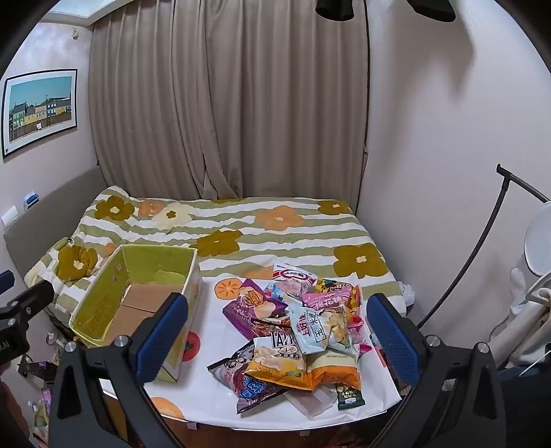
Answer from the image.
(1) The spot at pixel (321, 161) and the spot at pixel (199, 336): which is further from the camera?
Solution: The spot at pixel (321, 161)
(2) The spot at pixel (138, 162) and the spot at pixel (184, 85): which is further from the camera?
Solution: The spot at pixel (138, 162)
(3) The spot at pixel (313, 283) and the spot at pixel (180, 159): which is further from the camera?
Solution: The spot at pixel (180, 159)
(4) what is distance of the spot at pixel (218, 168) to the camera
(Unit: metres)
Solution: Approximately 1.39 m
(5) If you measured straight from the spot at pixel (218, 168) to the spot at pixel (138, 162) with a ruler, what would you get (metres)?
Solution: Approximately 0.72 m
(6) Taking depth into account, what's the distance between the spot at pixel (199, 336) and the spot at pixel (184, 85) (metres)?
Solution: Approximately 1.48 m
